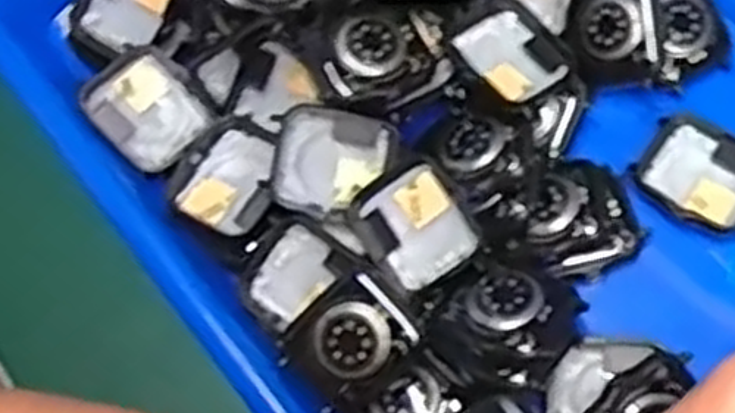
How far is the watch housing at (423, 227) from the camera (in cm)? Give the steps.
Edges: (385, 180), (449, 276)
Actual size ~ 4.0 cm
Apparent size = sqrt((449 - 385)**2 + (276 - 180)**2) = 115 px
Focal length ~ 1040 px
Depth = focal length * actual size / apparent size = 1040 * 4.0 / 115 = 36.2 cm
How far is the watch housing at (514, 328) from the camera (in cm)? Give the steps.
Edges: (426, 330), (579, 330)
Actual size ~ 5.0 cm
Apparent size = 579 - 426 = 153 px
Depth = focal length * actual size / apparent size = 1040 * 5.0 / 153 = 34.0 cm
